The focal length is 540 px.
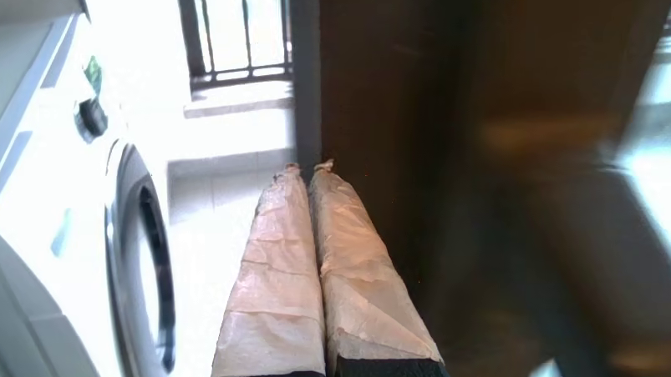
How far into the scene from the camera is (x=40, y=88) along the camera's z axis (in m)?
0.685

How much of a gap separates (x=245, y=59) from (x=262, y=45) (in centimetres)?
8.3

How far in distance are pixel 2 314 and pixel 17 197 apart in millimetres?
132

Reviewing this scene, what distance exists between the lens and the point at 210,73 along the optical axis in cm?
194.8

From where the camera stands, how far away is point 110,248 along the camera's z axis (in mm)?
695

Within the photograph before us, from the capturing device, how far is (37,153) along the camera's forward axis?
1.902ft

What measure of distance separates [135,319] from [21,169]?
1.014 feet

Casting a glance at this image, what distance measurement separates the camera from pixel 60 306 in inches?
20.56

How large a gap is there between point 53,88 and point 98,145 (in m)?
0.114

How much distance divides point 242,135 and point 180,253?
1.666 ft

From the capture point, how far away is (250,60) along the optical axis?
196.9 cm

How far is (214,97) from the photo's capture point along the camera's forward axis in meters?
1.917

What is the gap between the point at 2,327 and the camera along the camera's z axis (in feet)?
1.766

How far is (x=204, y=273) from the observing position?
63.09 inches

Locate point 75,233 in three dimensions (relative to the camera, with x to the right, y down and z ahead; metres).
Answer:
(-0.311, 0.054, 0.612)

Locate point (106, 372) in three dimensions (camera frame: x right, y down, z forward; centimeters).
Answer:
(-27.7, 22.3, 61.5)

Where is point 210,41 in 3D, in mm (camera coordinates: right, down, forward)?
(-444, -519, 1894)

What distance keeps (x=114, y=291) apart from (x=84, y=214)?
110 millimetres
